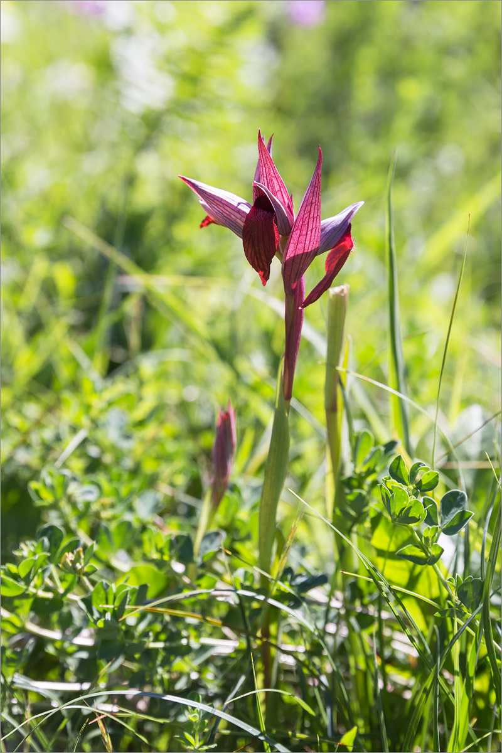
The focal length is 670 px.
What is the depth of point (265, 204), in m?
0.159
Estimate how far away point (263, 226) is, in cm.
15.8
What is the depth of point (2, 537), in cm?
24.9
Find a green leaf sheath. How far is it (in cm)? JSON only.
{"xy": [274, 475], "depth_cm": 18.3}
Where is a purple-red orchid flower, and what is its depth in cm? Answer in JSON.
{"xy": [282, 237], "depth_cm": 17.4}
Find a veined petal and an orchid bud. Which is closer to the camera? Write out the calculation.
Veined petal: at (305, 233), depth ≈ 16.0 cm
Orchid bud: at (223, 453), depth ≈ 20.5 cm
Compare the depths: 16.0 < 20.5
Closer: veined petal
